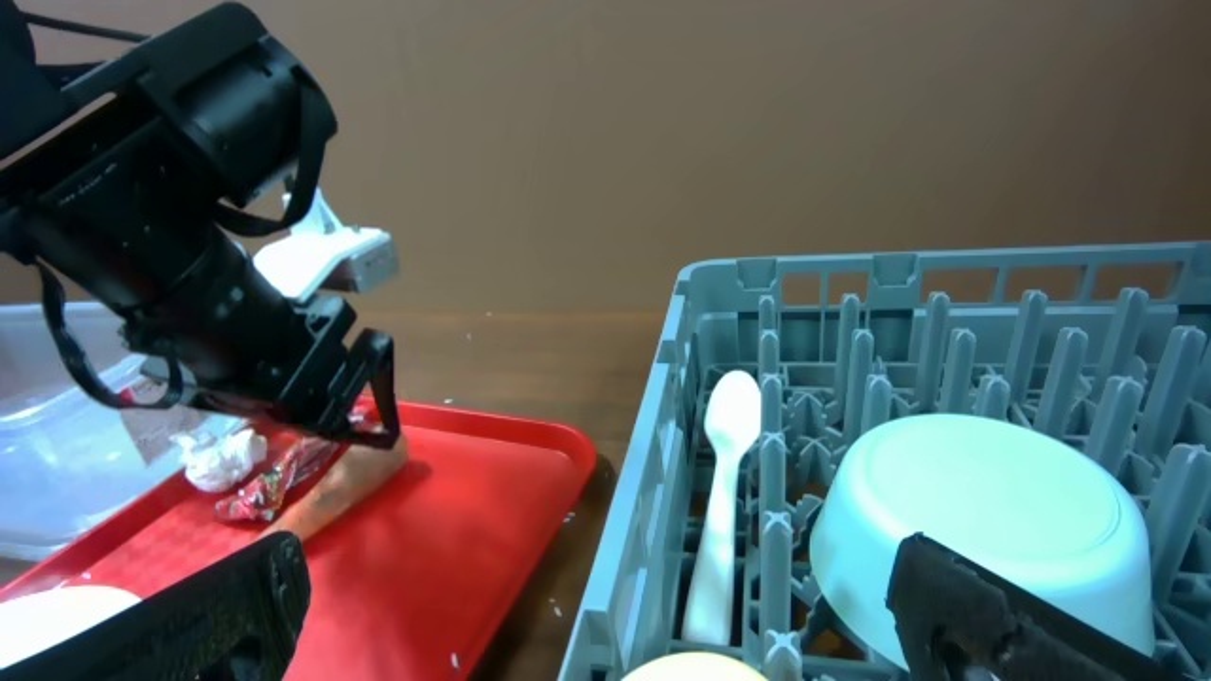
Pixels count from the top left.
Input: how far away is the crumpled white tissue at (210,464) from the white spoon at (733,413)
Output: ~35.7 centimeters
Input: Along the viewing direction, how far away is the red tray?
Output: ~34.1 centimeters
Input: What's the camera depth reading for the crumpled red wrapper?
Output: ~40.2 centimeters
